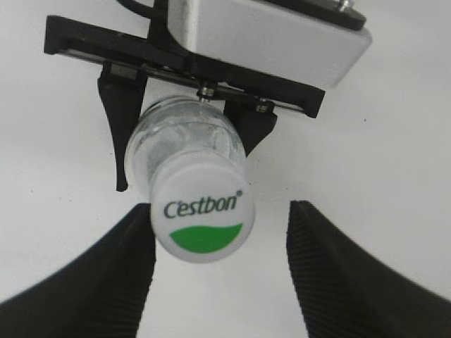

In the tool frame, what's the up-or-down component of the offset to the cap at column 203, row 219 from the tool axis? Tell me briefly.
It's 15 mm up.

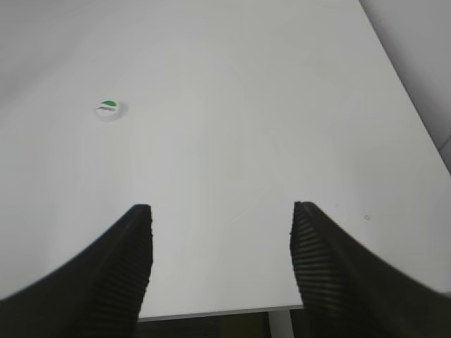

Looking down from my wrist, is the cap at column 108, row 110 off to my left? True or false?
true

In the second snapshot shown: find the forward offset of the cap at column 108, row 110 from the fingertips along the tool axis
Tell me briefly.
The cap at column 108, row 110 is 355 mm ahead.

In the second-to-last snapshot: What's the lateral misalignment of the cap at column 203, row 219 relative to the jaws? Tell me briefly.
I'd say 6 mm left.

